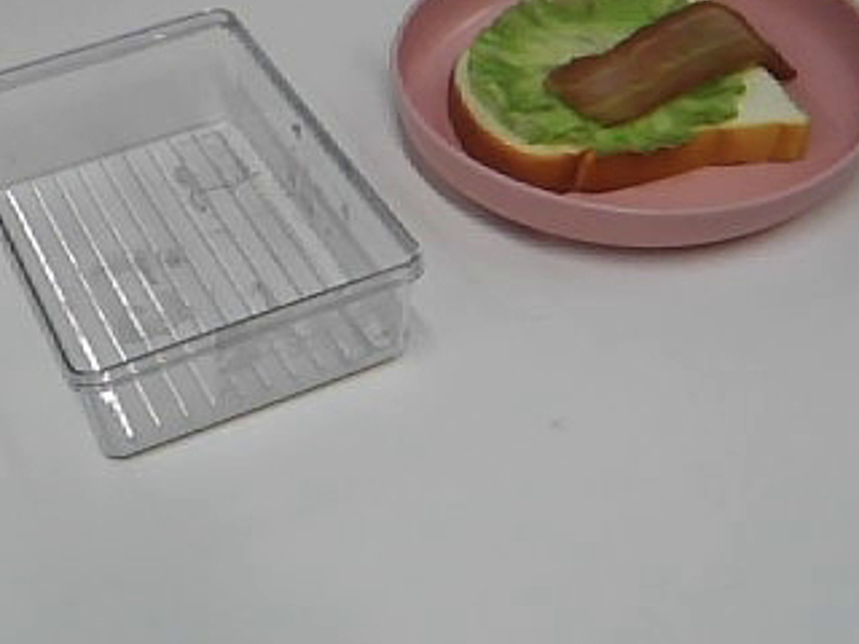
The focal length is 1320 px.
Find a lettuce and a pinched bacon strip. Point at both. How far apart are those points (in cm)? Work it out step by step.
Lettuce: at (543, 30), depth ≈ 59.2 cm
Pinched bacon strip: at (699, 44), depth ≈ 56.3 cm
Gap across the image ≈ 6.2 cm
Depth gap = 59.2 − 56.3 = 2.9 cm
Straight-line distance = √(gap across the image² + depth gap²) = √(6.2² + 2.9²) = 6.8 cm
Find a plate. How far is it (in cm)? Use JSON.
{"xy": [836, 44], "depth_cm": 58.6}
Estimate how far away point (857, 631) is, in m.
0.413
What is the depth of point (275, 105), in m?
0.552
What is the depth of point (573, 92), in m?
0.556
